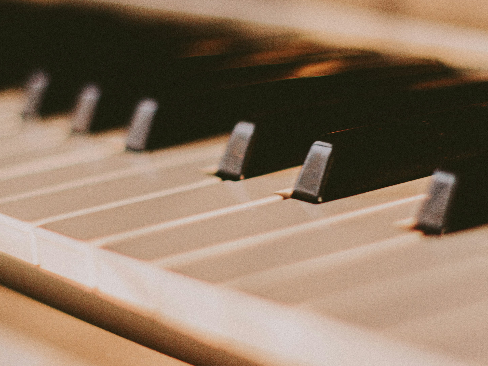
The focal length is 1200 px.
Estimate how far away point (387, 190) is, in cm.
25.7
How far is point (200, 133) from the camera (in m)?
0.311
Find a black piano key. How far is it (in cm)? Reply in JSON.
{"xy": [453, 139], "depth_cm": 26.6}
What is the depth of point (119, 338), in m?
0.263
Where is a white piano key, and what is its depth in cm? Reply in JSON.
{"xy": [247, 222], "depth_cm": 24.2}
